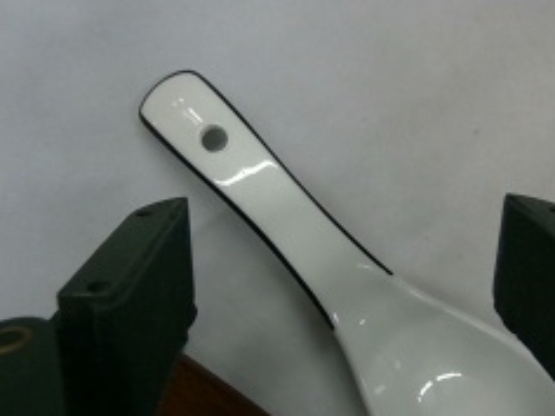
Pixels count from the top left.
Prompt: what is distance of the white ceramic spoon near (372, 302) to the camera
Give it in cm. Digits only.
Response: 11.7

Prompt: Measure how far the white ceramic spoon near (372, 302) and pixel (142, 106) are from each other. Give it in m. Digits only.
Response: 0.070

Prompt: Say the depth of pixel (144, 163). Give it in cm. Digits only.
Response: 12.1

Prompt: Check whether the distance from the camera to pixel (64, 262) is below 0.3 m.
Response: yes

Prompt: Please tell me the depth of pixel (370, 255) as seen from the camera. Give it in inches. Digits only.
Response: 4.7

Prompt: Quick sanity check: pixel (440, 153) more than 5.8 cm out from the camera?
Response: yes

